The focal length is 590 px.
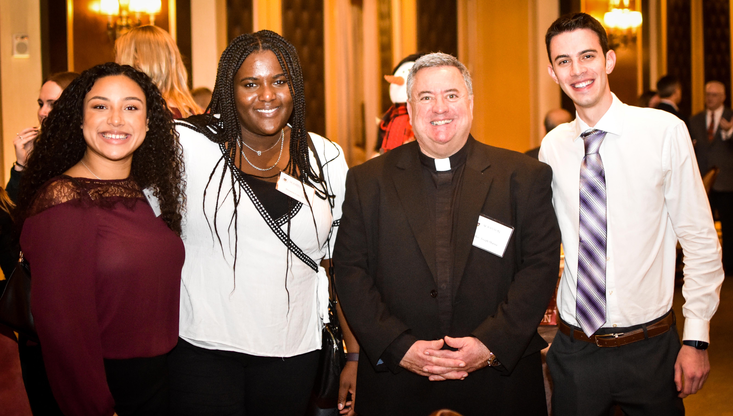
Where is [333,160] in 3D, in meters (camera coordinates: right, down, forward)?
(-0.12, -0.17, 2.15)

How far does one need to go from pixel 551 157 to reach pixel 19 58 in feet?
18.8

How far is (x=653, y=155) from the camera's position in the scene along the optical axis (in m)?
1.89

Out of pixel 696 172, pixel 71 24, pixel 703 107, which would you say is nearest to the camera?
pixel 696 172

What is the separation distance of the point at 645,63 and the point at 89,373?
922 cm

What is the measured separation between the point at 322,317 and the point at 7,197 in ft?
4.87

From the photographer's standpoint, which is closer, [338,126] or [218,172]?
[218,172]

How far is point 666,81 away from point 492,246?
17.1 feet

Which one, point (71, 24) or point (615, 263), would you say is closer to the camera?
point (615, 263)

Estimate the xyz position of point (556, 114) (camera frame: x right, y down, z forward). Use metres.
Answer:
(1.65, -0.81, 5.16)

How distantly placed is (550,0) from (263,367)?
790 cm

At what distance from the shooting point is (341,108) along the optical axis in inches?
301

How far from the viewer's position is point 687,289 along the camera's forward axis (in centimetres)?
193

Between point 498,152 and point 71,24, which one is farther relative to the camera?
point 71,24

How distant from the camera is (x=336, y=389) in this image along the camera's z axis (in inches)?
83.9

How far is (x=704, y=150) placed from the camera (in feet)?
20.6

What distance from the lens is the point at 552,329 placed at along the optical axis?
2.77m

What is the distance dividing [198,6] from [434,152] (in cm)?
556

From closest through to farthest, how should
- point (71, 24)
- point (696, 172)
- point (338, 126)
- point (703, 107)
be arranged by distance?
point (696, 172)
point (71, 24)
point (338, 126)
point (703, 107)

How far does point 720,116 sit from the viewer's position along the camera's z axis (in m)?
6.20

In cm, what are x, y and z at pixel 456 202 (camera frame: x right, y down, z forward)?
(30, -2, 197)

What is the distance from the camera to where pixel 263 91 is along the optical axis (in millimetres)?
1960

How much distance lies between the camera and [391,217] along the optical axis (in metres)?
1.97
